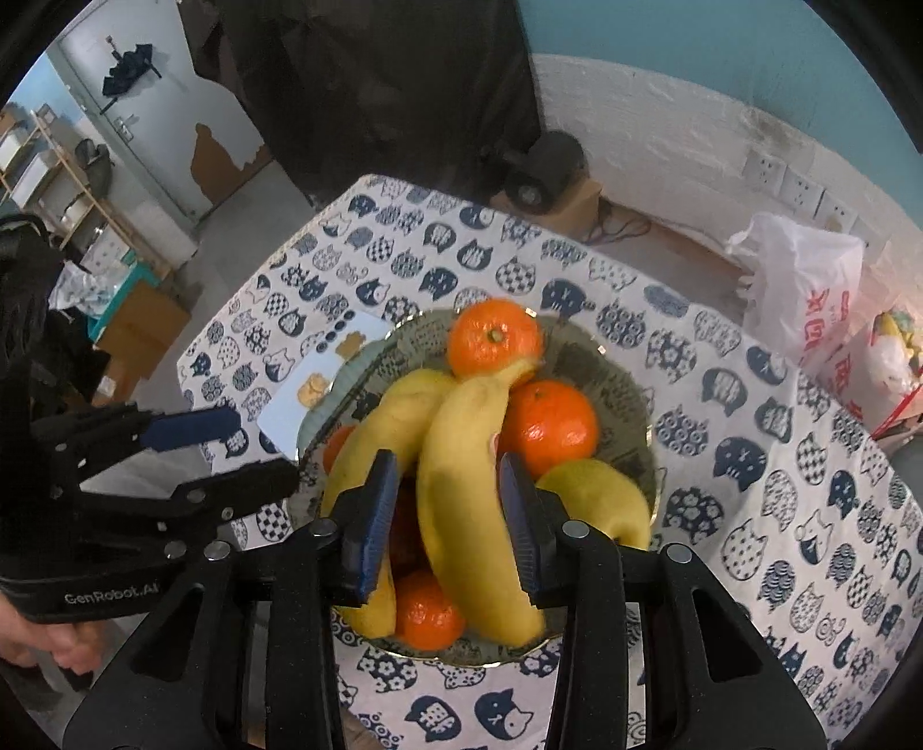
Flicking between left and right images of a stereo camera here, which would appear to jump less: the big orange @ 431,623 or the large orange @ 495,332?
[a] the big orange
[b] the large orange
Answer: [b]
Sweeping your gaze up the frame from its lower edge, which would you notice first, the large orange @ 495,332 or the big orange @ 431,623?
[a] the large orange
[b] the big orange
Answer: [b]
